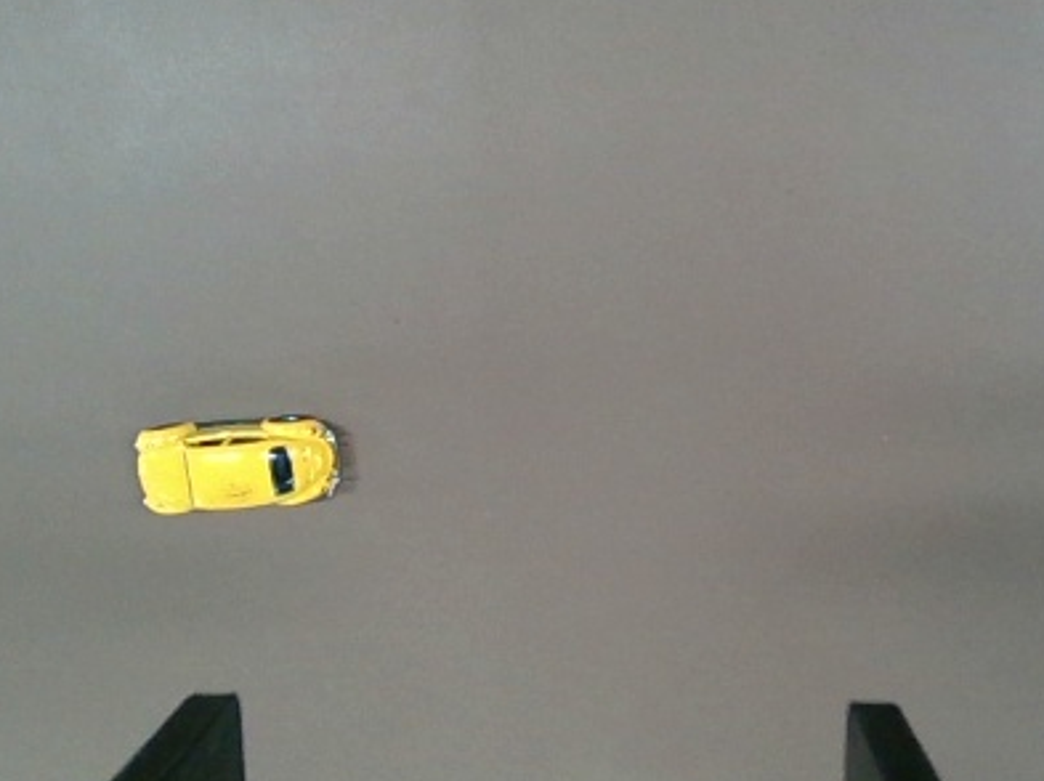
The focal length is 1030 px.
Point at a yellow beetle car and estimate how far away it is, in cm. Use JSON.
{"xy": [280, 458], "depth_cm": 52.8}
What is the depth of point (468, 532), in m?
0.561
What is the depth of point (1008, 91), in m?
0.508
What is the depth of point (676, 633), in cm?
56.6
